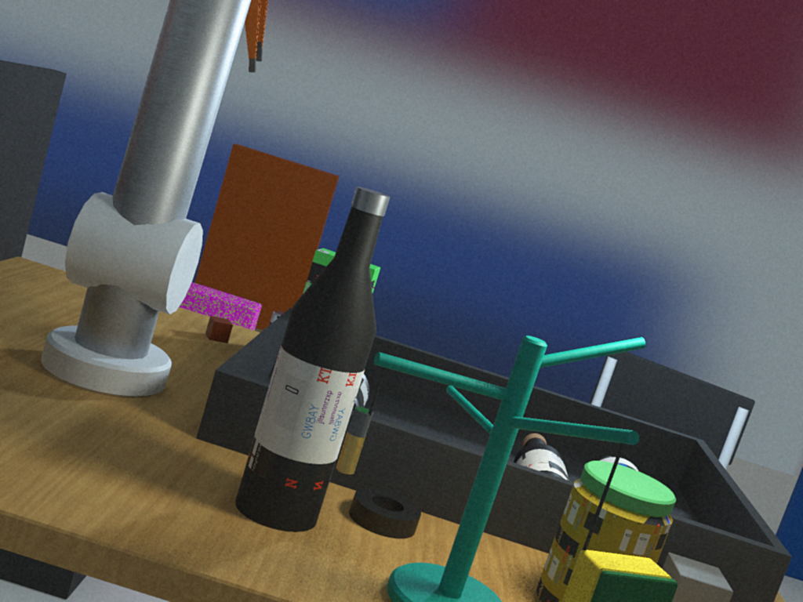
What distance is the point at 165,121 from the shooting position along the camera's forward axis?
3.425 ft

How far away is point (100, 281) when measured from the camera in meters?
1.06

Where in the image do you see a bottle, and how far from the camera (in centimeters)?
(315, 382), 84.4 centimeters

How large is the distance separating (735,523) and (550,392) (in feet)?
1.08

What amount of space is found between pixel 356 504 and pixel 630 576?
347 millimetres

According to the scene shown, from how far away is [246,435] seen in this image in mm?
1013

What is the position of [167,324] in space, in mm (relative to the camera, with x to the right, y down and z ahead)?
(-329, 33, 1409)

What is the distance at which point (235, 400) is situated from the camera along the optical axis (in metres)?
1.01

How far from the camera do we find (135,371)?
3.488ft

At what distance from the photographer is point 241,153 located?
14.486 feet

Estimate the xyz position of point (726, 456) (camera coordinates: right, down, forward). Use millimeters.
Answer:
(887, 425, 2735)

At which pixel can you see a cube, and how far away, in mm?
(219, 329), 1396 mm

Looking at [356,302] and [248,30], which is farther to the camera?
[248,30]

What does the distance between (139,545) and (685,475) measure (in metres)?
0.84

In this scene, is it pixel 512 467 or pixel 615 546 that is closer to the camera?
pixel 615 546

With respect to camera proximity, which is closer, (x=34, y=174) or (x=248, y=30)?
(x=248, y=30)

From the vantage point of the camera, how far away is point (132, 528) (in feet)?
2.59

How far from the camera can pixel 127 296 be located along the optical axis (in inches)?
41.90

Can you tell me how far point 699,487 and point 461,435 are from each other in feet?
1.03
